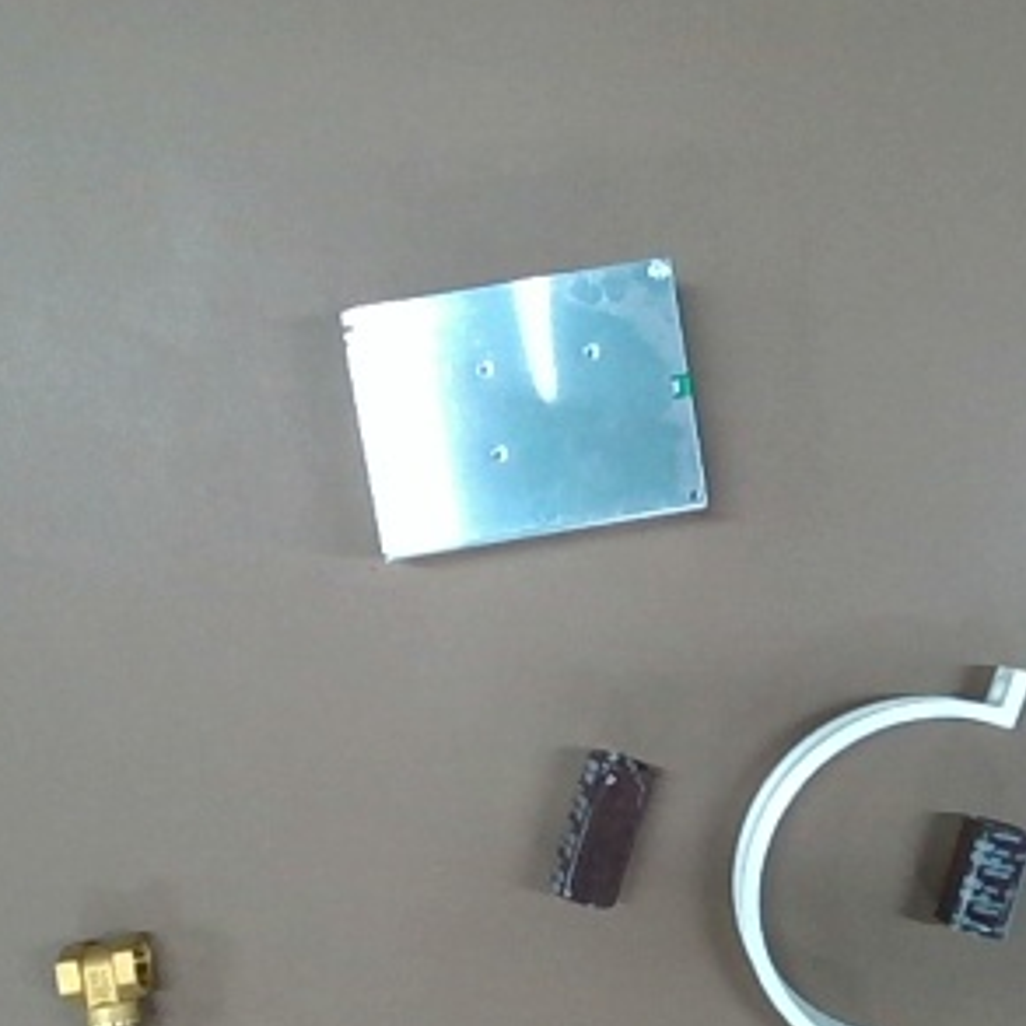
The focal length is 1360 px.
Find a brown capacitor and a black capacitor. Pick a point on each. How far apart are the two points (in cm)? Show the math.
Brown capacitor: at (604, 824), depth ≈ 56.6 cm
Black capacitor: at (982, 873), depth ≈ 56.6 cm
Gap across the image ≈ 15.9 cm
Depth gap = 56.6 - 56.6 = 0.0 cm
Total distance = √(gap across the image² + depth gap²) = √(15.9² + 0.0²) = 15.9 cm
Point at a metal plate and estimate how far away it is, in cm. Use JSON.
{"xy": [527, 404], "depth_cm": 53.1}
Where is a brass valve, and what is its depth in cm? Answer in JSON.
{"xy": [117, 1020], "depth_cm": 57.2}
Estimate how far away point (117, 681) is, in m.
0.578
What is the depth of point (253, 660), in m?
0.579
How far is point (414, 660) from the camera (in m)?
0.580
